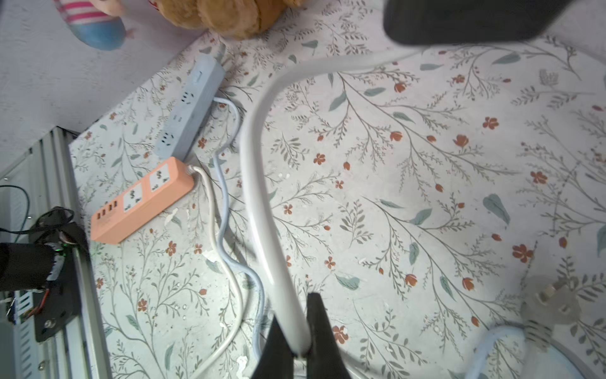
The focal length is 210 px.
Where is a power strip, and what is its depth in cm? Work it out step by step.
Pixel: (181, 125)
Opposite edges: (166, 158), (214, 59)
Span in pixels = √((214 - 166)² + (158 - 59)²) = 110 px
Real span ≈ 16.9 cm
Depth = focal length × real span / span in pixels = 210 × 16.9 / 110 = 32.3 cm
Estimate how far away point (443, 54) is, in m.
0.30
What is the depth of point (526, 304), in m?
0.20
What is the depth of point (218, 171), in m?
0.32
